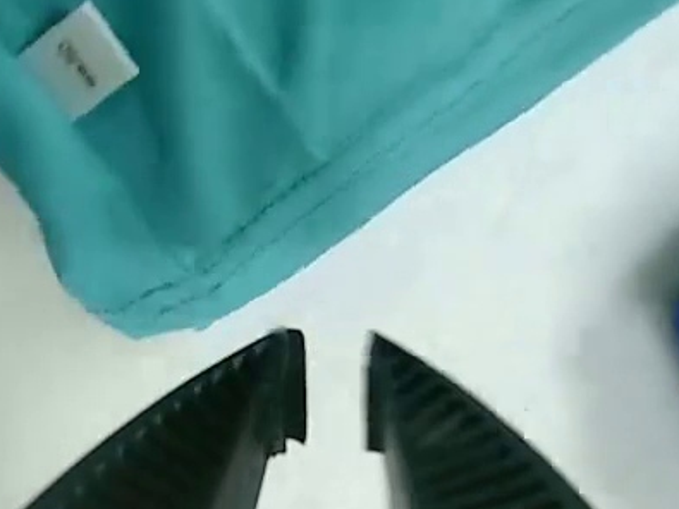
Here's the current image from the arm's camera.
(1) Please tell me the depth of the spot at pixel [239, 181] as seen from the camera. Give it in cm. Leave out the unit.
Solution: 15.9
(2) What's the distance from my viewpoint to the spot at pixel [473, 487], in cm? Leave out the unit.
Solution: 9.5
(3) How much is the distance from the spot at pixel [600, 2] to the spot at pixel [387, 265], in cm? Leave out the unit.
Solution: 7.3
(4) In the actual world, the spot at pixel [239, 181] is how far from the spot at pixel [616, 131], in cm? Leave out the unit.
Solution: 9.0
(5) Is the spot at pixel [387, 265] nearer than 27 cm to the camera or not?
Solution: Yes
(6) Can you tell how far the spot at pixel [311, 389] is from the camera, in cm? Leave out the unit.
Solution: 17.8
